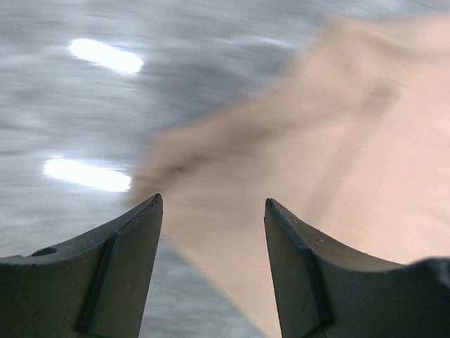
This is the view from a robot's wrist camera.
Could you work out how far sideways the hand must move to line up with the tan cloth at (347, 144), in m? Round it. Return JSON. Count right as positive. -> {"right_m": 0.11}
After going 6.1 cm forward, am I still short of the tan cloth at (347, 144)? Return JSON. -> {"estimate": true}
